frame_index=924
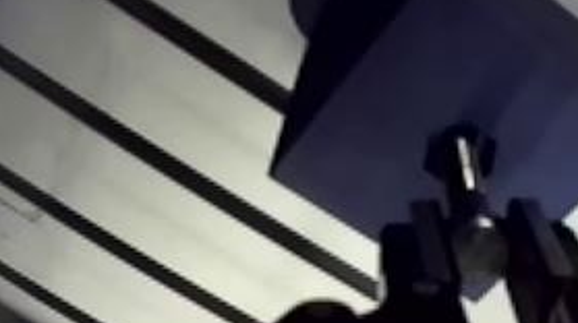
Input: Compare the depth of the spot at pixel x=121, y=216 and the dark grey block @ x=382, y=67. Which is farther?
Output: The spot at pixel x=121, y=216
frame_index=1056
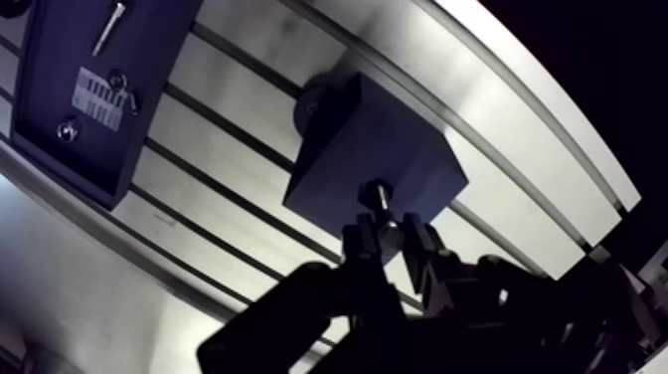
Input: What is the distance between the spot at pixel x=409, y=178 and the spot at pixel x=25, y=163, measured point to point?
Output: Around 36.5 cm
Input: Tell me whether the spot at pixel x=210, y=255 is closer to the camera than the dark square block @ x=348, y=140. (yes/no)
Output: No
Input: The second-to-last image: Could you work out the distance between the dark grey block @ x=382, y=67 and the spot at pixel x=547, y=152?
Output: Around 5.0 cm
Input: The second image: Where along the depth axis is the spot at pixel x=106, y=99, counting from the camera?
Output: Around 25.5 cm
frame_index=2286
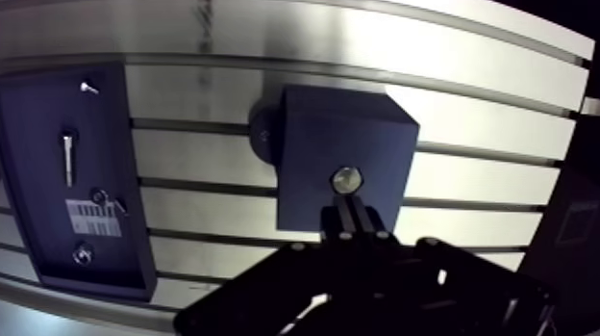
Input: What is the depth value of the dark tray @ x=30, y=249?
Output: Around 27.4 cm
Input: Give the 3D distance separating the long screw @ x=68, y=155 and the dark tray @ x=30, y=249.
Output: Around 11.7 cm
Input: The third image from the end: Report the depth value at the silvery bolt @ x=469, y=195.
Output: Around 18.4 cm
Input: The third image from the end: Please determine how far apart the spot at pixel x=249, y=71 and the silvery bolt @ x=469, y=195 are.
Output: Around 12.6 cm
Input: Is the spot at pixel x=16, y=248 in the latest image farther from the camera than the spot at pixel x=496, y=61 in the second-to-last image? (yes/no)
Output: Yes
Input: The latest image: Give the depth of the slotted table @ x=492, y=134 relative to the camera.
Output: Around 27.6 cm
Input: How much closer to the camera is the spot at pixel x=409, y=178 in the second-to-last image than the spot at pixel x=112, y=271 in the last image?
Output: 10.9 cm
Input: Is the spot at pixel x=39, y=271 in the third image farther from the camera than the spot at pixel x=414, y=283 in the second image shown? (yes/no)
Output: Yes
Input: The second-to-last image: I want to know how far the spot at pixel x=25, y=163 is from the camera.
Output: Around 30.5 cm
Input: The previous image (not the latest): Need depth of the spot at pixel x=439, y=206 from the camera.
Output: Around 20.4 cm
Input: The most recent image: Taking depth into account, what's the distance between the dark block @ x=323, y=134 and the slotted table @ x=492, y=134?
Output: Around 16.8 cm
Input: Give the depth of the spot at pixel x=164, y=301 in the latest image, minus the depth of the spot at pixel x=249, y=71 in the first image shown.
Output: 4.9 cm
